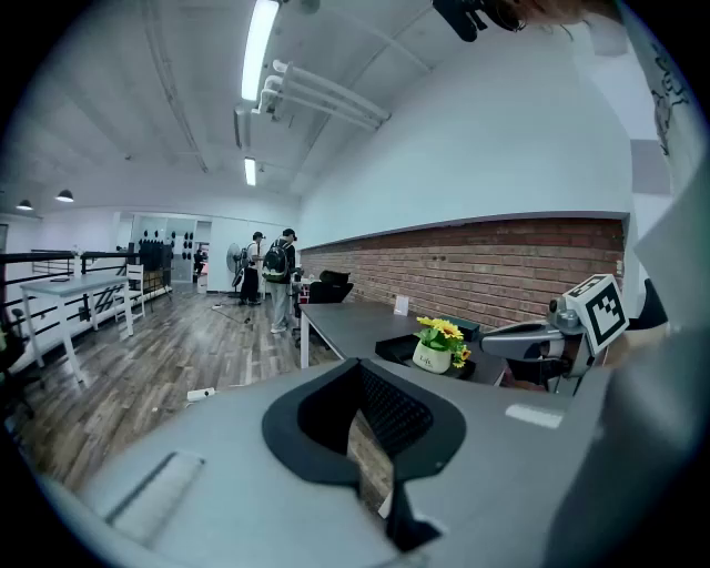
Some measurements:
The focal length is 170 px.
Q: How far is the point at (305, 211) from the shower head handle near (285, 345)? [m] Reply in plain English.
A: The camera can't see the shower head handle from here.
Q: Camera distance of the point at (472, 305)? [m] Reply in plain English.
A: Somewhere near 0.89 meters.
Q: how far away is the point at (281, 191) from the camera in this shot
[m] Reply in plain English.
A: Approximately 3.90 meters.
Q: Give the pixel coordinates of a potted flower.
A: (438, 344)
